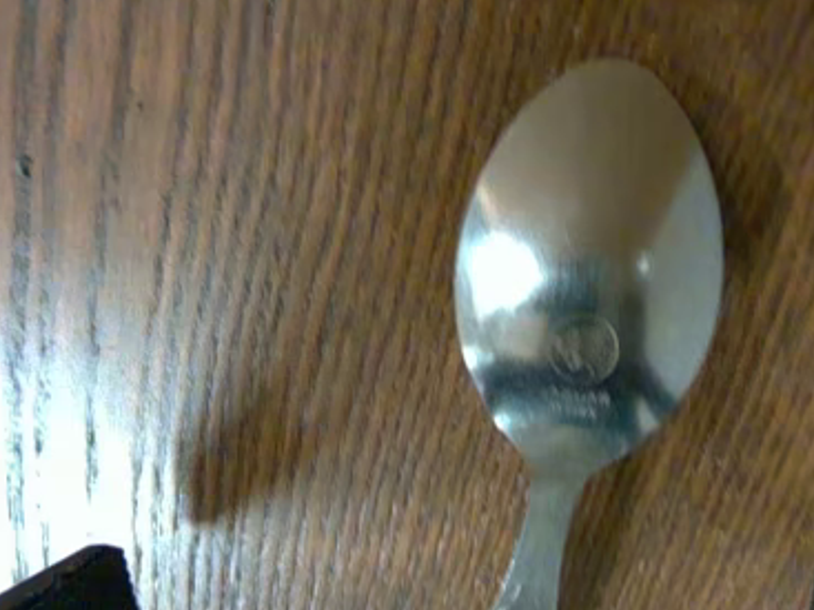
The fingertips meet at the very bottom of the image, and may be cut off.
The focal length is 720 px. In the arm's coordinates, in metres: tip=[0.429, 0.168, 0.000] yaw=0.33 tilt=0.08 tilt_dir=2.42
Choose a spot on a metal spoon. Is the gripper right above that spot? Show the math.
Metal spoon: pixel (588, 260)
Where the gripper would land: (474, 539)
Gap right in the picture ≈ 0.011 m
Gap up in the picture ≈ 0.045 m
Picture right, in the arm's axes = (cos(yaw), sin(yaw)) = (cos(0.33), sin(0.33)) = (0.946, 0.324)
Picture up, in the arm's axes = (-sin(yaw), cos(yaw)) = (-0.324, 0.946)
Move = gap right × picture right + gap up × picture up = 0.011 × (0.946, 0.324) + 0.045 × (-0.324, 0.946) = (-0.004, 0.046) m
Goal = tip + move = (0.429, 0.168) + (-0.004, 0.046) = (0.425, 0.214) m
Length of the move = √((-0.004)² + 0.046²) = 0.046 m
Lined up (within 0.02 m)? 0.046 ≥ 0.02, so no
